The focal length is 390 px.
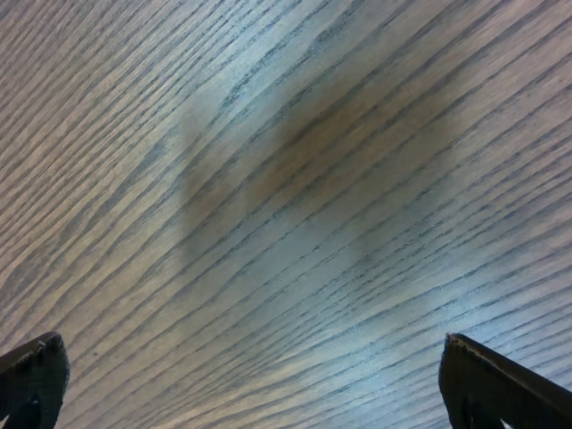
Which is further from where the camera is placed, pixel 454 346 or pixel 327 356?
pixel 327 356

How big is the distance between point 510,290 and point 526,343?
0.094ft

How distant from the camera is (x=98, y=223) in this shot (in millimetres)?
180

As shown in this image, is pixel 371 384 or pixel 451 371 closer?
pixel 451 371

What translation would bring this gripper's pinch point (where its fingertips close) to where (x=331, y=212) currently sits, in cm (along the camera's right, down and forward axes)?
(2.8, -3.5, 7.5)

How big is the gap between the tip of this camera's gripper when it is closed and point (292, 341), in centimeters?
10.2

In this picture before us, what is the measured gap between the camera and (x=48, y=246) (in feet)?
0.609

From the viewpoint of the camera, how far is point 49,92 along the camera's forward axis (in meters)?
0.162

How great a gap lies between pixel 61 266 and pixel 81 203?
0.038 metres

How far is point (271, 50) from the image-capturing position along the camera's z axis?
0.495 feet

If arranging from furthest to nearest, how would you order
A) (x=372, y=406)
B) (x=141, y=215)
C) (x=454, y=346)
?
(x=372, y=406) > (x=141, y=215) > (x=454, y=346)

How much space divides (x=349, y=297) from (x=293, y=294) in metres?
0.026

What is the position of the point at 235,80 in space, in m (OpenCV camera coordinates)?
(-0.021, -0.054, 0.155)

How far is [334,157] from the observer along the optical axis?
0.162 m

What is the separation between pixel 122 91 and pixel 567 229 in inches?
7.59

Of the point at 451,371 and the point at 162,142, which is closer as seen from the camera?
the point at 451,371

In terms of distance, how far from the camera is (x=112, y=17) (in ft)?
0.494

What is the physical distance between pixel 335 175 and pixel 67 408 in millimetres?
208

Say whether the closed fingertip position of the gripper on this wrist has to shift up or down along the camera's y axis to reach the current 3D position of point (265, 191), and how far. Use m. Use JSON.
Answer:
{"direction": "up", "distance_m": 0.045}

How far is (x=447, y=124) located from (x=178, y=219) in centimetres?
12.0

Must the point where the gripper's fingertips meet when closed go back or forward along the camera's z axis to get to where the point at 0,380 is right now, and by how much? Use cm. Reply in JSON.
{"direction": "back", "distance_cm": 2.8}

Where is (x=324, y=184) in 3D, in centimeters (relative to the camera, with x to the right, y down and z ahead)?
(1.6, -1.3, 16.6)

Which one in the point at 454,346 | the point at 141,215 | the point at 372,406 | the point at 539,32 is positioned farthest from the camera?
the point at 372,406

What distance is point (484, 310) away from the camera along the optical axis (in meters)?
0.179

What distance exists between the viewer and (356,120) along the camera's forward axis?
15.7 cm

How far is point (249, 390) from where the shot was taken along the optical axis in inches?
8.00

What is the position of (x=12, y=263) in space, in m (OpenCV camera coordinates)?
(-0.144, 0.026, 0.191)
